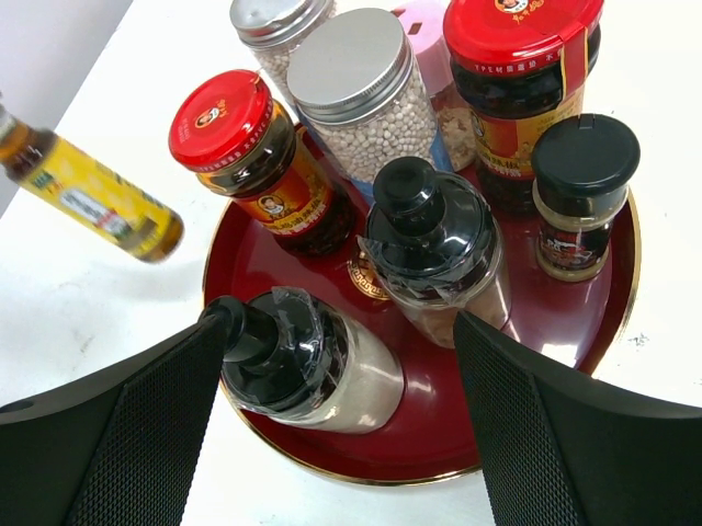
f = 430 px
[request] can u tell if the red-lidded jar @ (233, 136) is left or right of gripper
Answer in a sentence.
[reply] Relative to my fingers, the red-lidded jar @ (233, 136) is on my left.
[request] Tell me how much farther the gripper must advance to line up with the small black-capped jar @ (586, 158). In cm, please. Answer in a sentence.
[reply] The along-axis distance from the fingertips to the small black-capped jar @ (586, 158) works out to 6.6 cm.
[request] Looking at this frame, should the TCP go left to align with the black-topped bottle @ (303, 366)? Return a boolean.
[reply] True
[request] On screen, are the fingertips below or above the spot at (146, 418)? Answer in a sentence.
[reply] The fingertips appear above the spot at (146, 418) in the photo.
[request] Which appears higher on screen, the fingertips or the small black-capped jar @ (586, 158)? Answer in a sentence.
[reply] The small black-capped jar @ (586, 158) is higher in the photo.
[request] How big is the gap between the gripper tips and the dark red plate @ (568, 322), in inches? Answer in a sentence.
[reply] From the fingertips, the distance to the dark red plate @ (568, 322) comes to 6.6 in.
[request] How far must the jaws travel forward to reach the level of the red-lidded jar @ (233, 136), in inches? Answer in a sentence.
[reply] The axial distance from the jaws to the red-lidded jar @ (233, 136) is 4.4 in.
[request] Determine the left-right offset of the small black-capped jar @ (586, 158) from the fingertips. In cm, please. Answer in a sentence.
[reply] The lateral shift required before the jaws line up with the small black-capped jar @ (586, 158) is 10.2 cm right.
